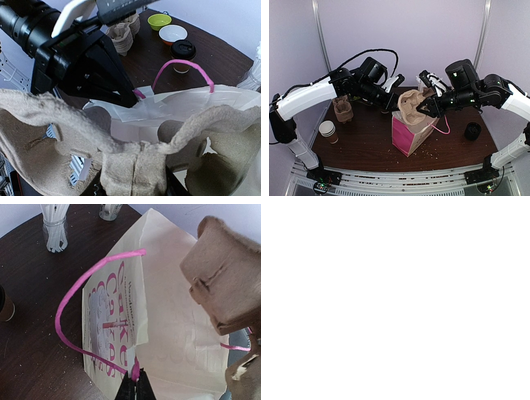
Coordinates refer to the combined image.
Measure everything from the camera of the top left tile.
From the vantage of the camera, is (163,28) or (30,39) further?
(163,28)

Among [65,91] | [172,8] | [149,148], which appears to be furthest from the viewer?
[172,8]

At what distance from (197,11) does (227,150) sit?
26.59 inches

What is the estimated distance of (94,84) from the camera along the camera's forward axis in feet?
0.482

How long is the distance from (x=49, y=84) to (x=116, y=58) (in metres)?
0.070

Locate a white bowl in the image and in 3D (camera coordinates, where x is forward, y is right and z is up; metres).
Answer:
[173,33], at (0.542, 0.179, 0.275)

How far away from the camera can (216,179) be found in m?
0.087

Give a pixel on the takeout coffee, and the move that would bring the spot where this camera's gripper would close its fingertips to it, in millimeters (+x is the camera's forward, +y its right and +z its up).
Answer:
(182, 51), offset (304, 154, 195)

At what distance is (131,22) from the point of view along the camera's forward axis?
552 millimetres

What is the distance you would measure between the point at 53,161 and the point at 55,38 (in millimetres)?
96

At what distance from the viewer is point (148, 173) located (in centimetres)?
5.8

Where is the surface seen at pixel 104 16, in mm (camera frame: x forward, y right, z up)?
(88, -20, 59)

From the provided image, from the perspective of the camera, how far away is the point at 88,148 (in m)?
0.081

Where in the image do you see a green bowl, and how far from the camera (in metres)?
(160, 19), 0.612 metres

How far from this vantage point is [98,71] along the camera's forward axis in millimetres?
122

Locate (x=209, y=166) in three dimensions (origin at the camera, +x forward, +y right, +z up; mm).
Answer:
(94, 65, -59)

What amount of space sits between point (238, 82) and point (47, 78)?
1.833 ft

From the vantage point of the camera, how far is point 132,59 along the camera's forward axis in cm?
55.9

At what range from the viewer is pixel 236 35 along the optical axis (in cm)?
44.3

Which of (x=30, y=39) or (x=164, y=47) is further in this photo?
(x=164, y=47)
